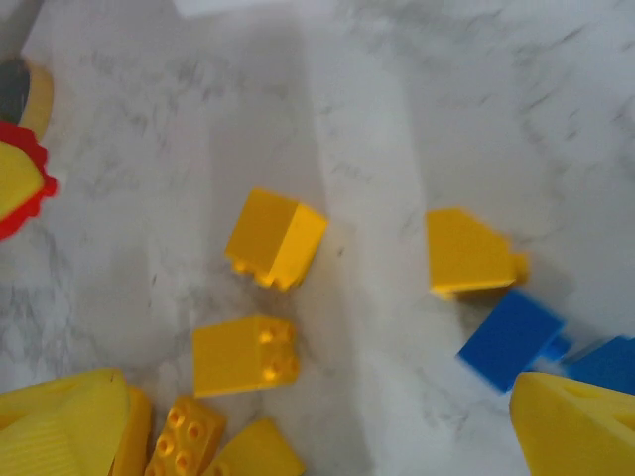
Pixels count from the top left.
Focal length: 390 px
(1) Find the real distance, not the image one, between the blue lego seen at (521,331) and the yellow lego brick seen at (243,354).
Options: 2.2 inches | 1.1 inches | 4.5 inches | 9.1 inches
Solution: 4.5 inches
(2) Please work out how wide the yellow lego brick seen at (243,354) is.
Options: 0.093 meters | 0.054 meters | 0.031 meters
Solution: 0.031 meters
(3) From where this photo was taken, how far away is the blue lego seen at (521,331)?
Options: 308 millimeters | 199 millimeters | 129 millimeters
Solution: 129 millimeters
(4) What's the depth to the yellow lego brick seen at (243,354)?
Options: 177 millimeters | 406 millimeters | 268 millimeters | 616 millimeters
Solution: 177 millimeters
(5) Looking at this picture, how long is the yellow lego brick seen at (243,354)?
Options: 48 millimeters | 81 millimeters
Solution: 48 millimeters
